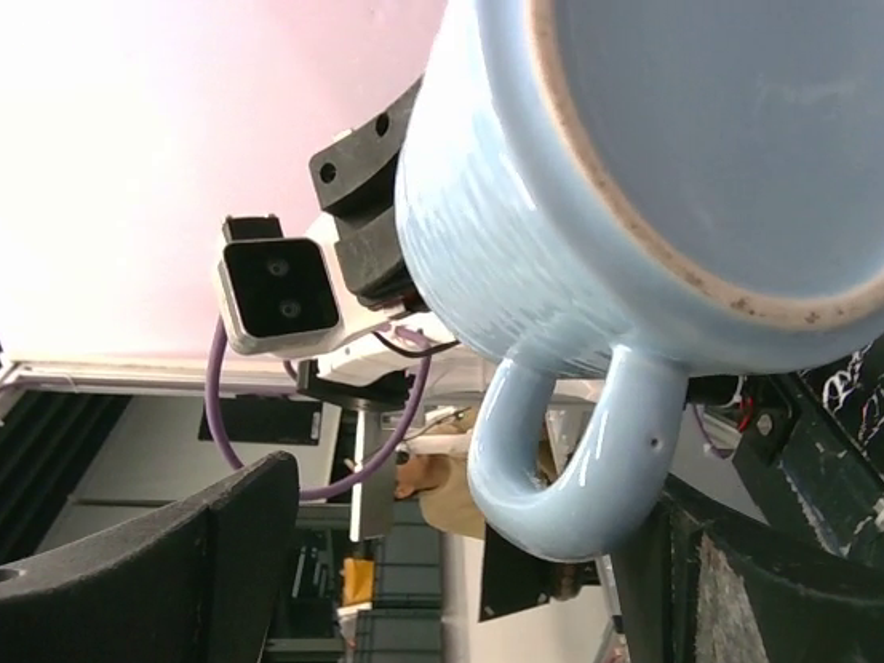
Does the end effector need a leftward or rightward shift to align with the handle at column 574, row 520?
Right!
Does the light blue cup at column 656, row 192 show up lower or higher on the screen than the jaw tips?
Higher
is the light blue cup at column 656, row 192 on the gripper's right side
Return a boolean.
True
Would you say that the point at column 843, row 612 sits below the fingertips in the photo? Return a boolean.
True
